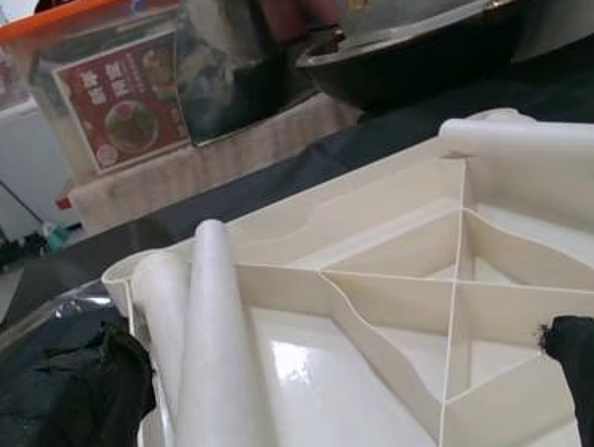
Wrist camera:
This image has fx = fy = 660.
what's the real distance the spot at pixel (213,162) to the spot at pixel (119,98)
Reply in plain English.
Taking depth into account, the spot at pixel (213,162) and the spot at pixel (119,98) are 191 mm apart.

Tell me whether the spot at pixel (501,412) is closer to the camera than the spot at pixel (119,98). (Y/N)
Y

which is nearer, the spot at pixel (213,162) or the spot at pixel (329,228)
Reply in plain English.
Of the spot at pixel (213,162) and the spot at pixel (329,228), the one in front from the camera's view is the spot at pixel (329,228).

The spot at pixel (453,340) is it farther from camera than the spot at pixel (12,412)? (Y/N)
Y

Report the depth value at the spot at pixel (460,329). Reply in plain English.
The picture puts the spot at pixel (460,329) at a depth of 304 mm.

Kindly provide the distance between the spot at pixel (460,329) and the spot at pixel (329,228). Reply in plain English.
Between the spot at pixel (460,329) and the spot at pixel (329,228), the distance is 227 mm.

